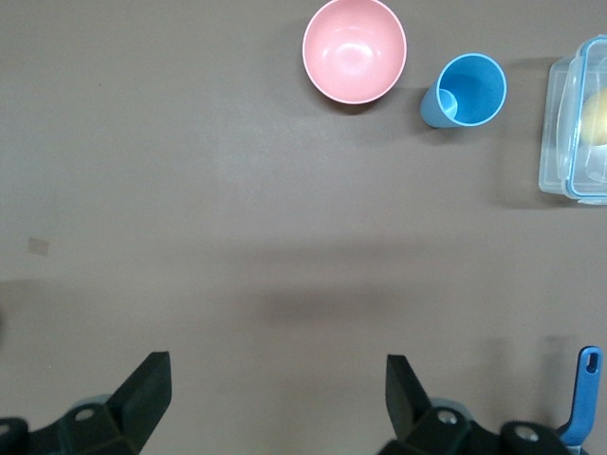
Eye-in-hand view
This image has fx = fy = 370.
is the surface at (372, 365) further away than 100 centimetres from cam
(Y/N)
N
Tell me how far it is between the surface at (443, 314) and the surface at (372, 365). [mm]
approx 137 millimetres
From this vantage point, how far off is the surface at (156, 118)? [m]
Looks like 0.529 metres.
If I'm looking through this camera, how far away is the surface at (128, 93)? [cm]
That's 52.4 centimetres.
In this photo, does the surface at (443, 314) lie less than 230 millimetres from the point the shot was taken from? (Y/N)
N
